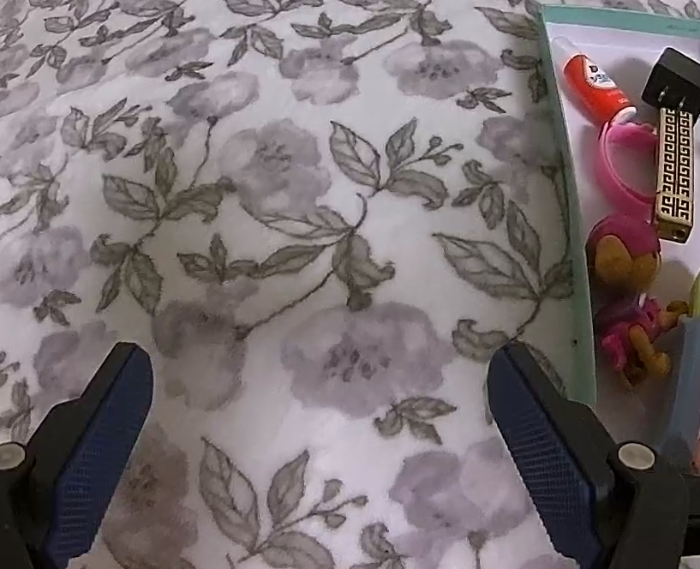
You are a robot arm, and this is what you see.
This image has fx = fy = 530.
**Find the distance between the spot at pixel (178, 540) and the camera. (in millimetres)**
Around 216 millimetres.

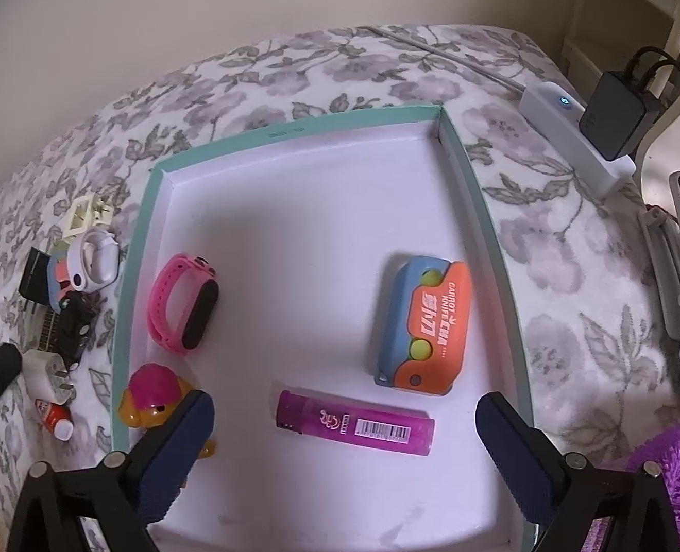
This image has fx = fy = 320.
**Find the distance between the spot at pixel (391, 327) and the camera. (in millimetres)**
Around 153 millimetres.

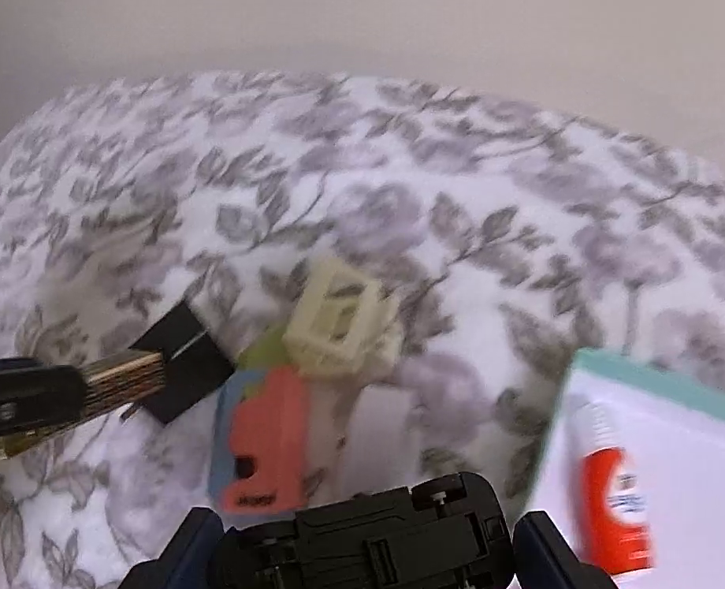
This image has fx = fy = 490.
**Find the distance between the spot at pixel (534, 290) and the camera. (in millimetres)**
Around 251 millimetres.

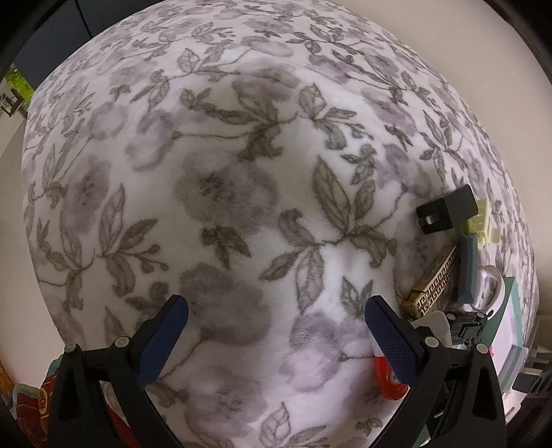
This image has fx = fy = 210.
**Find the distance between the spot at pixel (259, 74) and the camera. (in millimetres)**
Around 159 millimetres.

